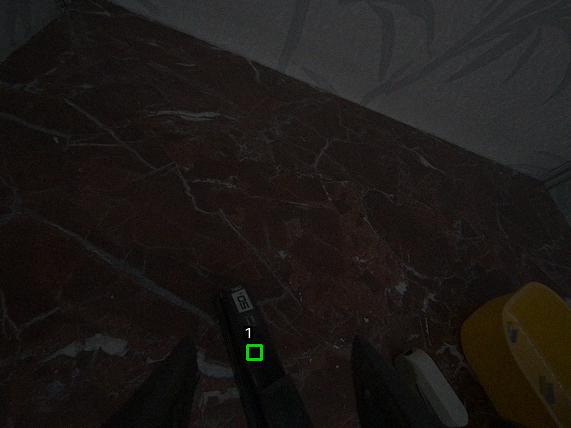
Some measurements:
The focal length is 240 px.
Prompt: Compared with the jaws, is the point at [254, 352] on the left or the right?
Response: left

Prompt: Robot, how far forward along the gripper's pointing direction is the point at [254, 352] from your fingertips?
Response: 6.3 centimetres

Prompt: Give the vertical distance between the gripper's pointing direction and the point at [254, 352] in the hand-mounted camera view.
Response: down 9.1 centimetres

